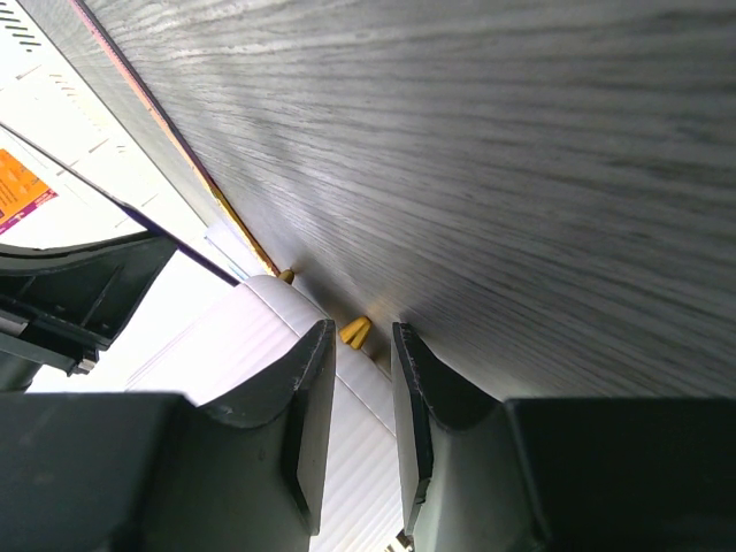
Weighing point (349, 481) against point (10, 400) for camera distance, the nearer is point (10, 400).
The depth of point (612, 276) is 0.05 m.
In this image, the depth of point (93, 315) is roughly 0.30 m.
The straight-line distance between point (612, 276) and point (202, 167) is 0.22 m.
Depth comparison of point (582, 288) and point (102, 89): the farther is point (102, 89).
